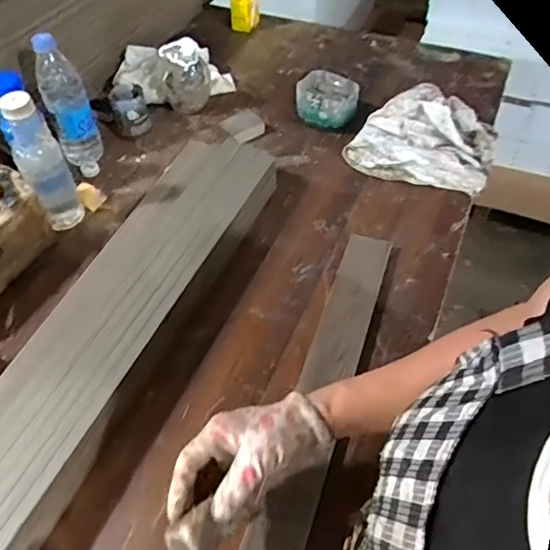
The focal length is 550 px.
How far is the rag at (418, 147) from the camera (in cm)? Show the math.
Opposite edges: (342, 150), (487, 178)
Actual size ≈ 24.6 cm
Size in the image = √((487 - 342)² + (178 - 150)²) = 148 px
Depth = focal length × actual size / size in the image = 550 × 24.6 / 148 = 91.4 cm
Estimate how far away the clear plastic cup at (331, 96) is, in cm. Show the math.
Opposite edges: (295, 99), (358, 99)
Actual size ≈ 10.8 cm
Size in the image = 358 - 295 = 63 px
Depth = focal length × actual size / size in the image = 550 × 10.8 / 63 = 94.3 cm
